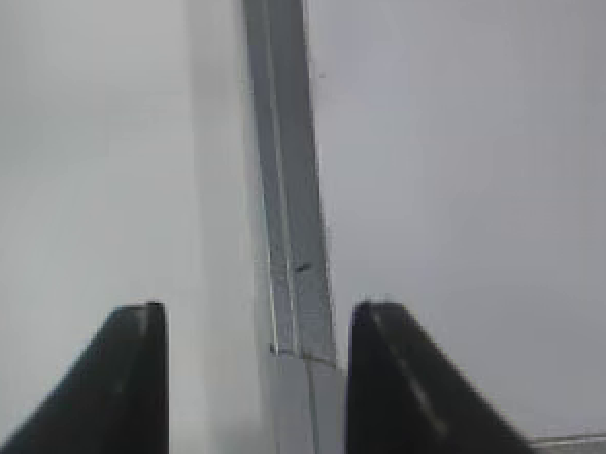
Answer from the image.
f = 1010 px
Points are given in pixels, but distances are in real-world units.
**How far apart, point to point, are the spot at (137,126) and the spot at (141,294)?**
Approximately 5.5 cm

**Estimate depth: the spot at (405,153).**
Approximately 34.1 cm

**Depth to the spot at (77,296), please.**
Approximately 33.4 cm

**What distance separates the spot at (23,397) from the camera?**
Approximately 33.2 cm

**What's the z-distance of the spot at (213,83) from the camera?**
Approximately 33.8 cm

**What's the camera depth reading for the spot at (141,294)?**
Approximately 33.6 cm

**Distance of the spot at (312,246) from the lens?**
Approximately 33.8 cm

